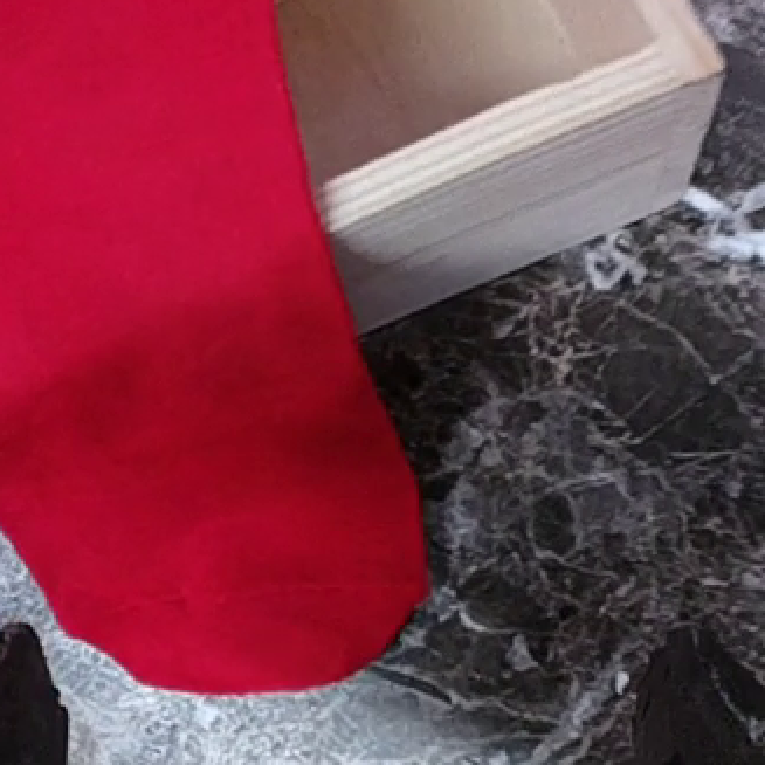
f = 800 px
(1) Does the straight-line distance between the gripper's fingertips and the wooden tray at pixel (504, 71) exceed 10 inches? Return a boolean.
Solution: False
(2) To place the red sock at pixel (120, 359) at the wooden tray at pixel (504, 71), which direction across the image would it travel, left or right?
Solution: Right
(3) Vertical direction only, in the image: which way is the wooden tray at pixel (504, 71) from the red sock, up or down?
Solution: Up
